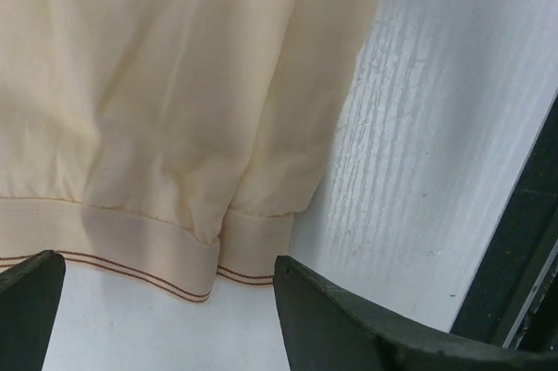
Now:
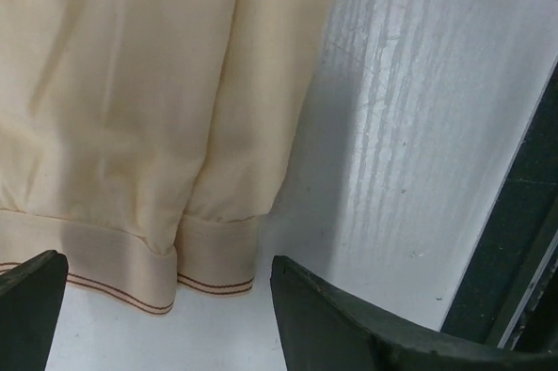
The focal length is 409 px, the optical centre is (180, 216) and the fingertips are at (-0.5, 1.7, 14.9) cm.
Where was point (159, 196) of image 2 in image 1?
[207, 192]
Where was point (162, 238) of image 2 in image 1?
[209, 229]
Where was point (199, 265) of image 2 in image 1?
[239, 256]
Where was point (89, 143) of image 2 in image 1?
[147, 142]
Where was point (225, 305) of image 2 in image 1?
[258, 296]
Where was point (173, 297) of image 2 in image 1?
[211, 286]
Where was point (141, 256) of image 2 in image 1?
[186, 247]
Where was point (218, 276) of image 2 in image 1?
[255, 267]
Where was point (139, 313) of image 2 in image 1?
[178, 301]
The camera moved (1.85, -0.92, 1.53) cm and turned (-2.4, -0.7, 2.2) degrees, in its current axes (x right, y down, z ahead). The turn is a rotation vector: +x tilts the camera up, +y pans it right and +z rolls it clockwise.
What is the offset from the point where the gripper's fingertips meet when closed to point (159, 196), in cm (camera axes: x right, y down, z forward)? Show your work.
In image 1: (207, 192)
Lens distortion: small
Corrected for the turn = (207, 192) rotated by (2.4, 0.7, -2.2) degrees = (211, 174)
Disparity in x = 211 - 159 = 52 px
Pixels from centre = 211 - 180 = 31 px
Depth = (focal length · move right - pixels from centre · move ahead) / disparity = (409 · 1.85 - 31 · 1.53) / 52 = (756.65 - 47.43) / 52 = 709.22 / 52 = 13.6 cm
Right of the camera = (x - centre x) · depth / focal length = (159 - 180) · 13.6 / 409 = -0.7 cm
Down from the camera = (y - centre y) · depth / focal length = (196 - 216) · 13.6 / 409 = -0.7 cm
From the fingertips = (right, down, depth) - fingertips = (-0.7, -0.7, 13.6) - (-0.5, 1.7, 14.9) = (-0.2, -2.4, -1.3) cm
Would closing now pinch that exact spot? no
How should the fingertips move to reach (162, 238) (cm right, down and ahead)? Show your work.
In image 1: (209, 229)
Lens distortion: small
Corrected for the turn = (209, 229) rotated by (2.4, 0.7, -2.2) degrees = (214, 211)
Disparity in x = 214 - 162 = 52 px
Pixels from centre = 214 - 180 = 34 px
Depth = (focal length · move right - pixels from centre · move ahead) / disparity = (409 · 1.85 - 34 · 1.53) / 52 = (756.65 - 52.02) / 52 = 704.63 / 52 = 13.6 cm
Right of the camera = (x - centre x) · depth / focal length = (162 - 180) · 13.6 / 409 = -0.6 cm
Down from the camera = (y - centre y) · depth / focal length = (238 - 216) · 13.6 / 409 = 0.7 cm
From the fingertips = (right, down, depth) - fingertips = (-0.6, 0.7, 13.6) - (-0.5, 1.7, 14.9) = (-0.1, -1.0, -1.3) cm
Would closing now pinch that exact spot? maybe
